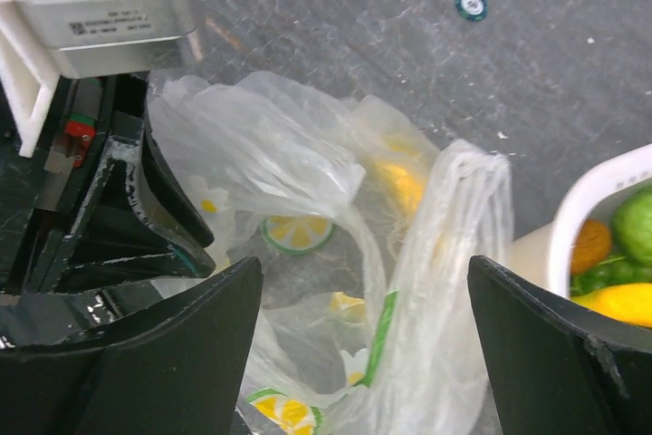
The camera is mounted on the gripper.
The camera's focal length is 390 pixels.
Distance from the end of the fingers to the yellow fruit at pixel (x=646, y=304), please.
279 mm
Distance from the end of the fingers to the orange-yellow fake fruit at pixel (x=592, y=245), please.
273 mm
